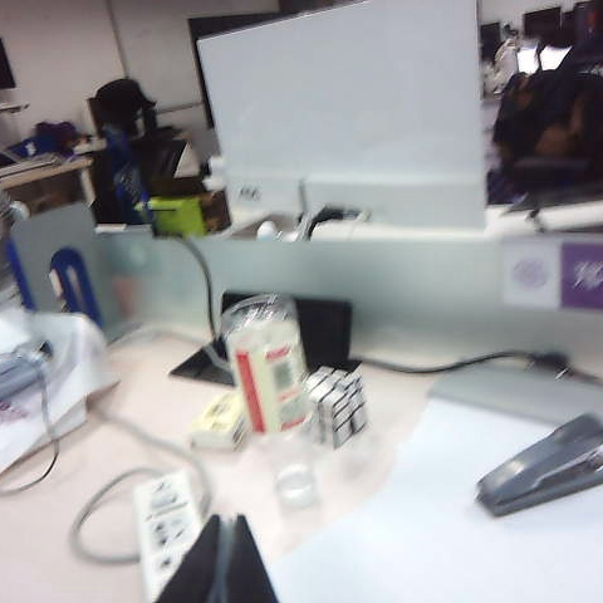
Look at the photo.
[request] The power strip at pixel (166, 529): still ahead of the fingertips after they advance 570 mm in the direction they face? Write 1 for yes and 0 for no.
[reply] 0
[request] Determine the vertical component, in the gripper camera image, of the power strip at pixel (166, 529)'s offset from the gripper's pointing line. Measure in millimeters.
[reply] It's 341 mm down.
[request] For the power strip at pixel (166, 529), what's the left/right correction for the gripper in millimeters?
[reply] I'd say 93 mm to the left.
